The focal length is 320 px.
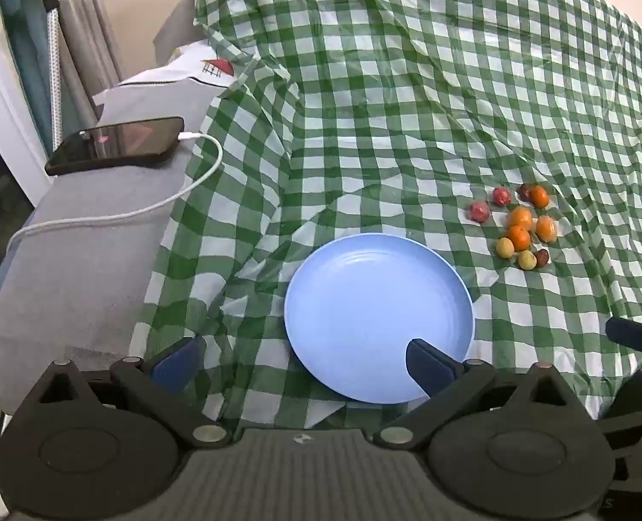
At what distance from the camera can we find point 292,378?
286 mm

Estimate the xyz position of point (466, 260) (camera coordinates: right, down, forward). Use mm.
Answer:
(187, -1, 378)

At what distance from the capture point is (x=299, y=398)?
27.3 centimetres

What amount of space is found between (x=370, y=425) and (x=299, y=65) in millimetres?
596

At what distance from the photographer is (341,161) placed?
0.503m

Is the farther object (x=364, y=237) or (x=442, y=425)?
(x=364, y=237)

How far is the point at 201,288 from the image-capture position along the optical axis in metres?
0.240

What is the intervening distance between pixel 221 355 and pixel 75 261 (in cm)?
16.0

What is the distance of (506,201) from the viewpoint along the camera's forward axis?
0.433 m

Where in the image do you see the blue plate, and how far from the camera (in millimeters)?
(379, 316), 331 millimeters

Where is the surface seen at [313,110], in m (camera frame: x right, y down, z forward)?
(-0.012, -0.293, 0.573)

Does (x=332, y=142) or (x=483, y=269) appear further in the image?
(x=332, y=142)

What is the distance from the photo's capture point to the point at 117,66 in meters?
0.676

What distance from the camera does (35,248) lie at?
7.22 inches

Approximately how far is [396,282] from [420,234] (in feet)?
0.294

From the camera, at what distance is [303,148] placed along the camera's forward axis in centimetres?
52.7

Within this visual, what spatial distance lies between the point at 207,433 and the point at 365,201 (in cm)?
41.0

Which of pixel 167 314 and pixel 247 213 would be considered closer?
pixel 167 314
